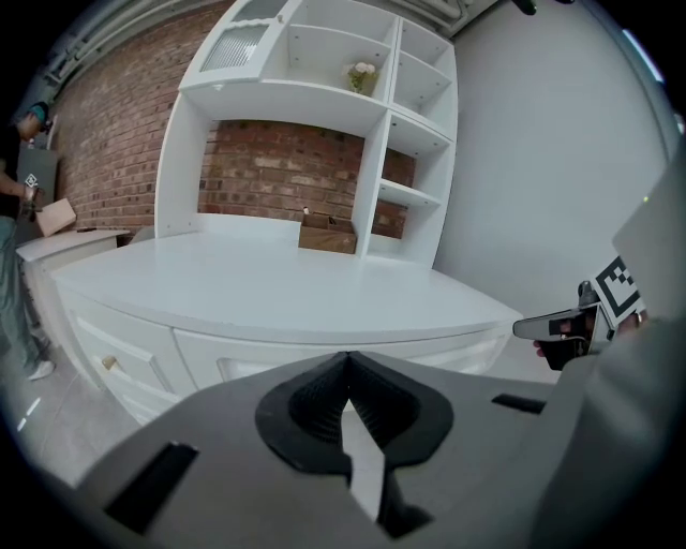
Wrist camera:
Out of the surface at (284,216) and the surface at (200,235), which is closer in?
surface at (200,235)

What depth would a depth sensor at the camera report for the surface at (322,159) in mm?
646

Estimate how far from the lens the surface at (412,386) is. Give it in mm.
61

